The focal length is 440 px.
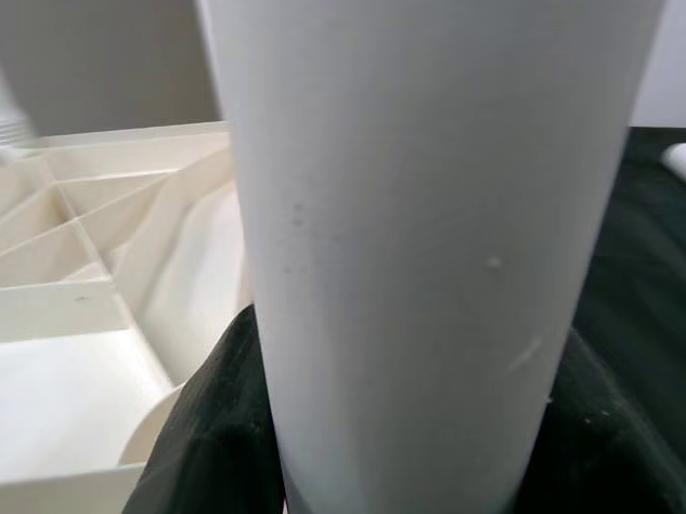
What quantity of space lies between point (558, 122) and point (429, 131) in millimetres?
13

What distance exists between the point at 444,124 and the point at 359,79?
1.0 cm

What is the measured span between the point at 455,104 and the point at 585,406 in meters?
0.043

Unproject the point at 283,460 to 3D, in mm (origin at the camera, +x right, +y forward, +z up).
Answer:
(-9, 63, -29)

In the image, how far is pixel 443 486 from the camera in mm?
56

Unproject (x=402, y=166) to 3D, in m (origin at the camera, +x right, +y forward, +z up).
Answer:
(0.006, 0.047, 0.010)

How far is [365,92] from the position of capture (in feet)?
0.148

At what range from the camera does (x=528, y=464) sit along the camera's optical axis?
0.199 ft

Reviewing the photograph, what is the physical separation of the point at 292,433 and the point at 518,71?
0.170ft

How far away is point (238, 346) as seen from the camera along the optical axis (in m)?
0.068

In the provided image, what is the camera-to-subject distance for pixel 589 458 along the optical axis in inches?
2.24

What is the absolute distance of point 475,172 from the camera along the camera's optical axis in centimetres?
4.7

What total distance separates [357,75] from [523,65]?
17 millimetres

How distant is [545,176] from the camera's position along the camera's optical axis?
48 mm

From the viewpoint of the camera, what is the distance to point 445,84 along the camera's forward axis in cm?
4.4

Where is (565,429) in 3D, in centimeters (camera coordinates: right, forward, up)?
(2.9, 5.8, -2.3)

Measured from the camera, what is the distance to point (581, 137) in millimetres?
47
